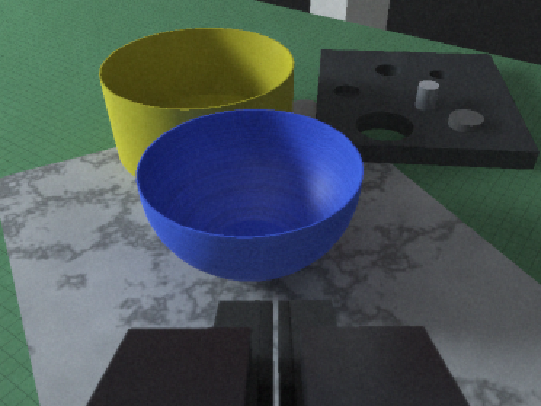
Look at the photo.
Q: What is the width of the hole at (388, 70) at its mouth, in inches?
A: 1.0 inches
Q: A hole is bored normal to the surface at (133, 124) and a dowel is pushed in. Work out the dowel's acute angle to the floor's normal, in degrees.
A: 89 deg
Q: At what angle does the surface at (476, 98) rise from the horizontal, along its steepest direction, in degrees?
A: 0 deg
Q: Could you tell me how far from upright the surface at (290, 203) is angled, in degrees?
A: 49 deg
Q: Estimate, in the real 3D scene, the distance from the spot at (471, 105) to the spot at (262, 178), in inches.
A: 8.6 inches
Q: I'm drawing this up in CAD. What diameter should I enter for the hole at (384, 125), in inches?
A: 1.9 inches
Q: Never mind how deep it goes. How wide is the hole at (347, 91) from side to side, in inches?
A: 1.0 inches
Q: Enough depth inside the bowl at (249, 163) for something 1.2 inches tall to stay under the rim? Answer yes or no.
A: Yes
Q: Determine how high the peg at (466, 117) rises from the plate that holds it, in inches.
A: 0.3 inches
